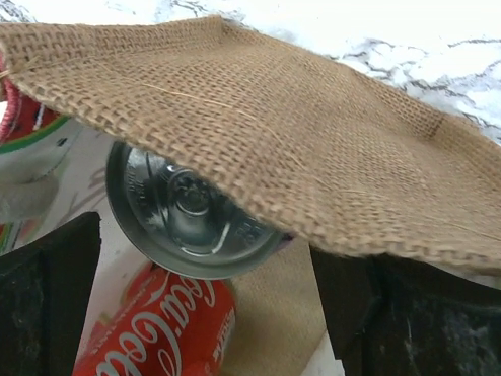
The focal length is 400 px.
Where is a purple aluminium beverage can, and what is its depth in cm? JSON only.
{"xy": [182, 223], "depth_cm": 11.4}
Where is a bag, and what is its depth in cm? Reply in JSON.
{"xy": [359, 170], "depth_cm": 9.3}
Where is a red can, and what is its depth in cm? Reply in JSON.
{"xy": [154, 358], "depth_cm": 17.5}
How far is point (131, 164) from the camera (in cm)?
11.4
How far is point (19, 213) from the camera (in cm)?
10.5
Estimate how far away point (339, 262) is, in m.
0.116
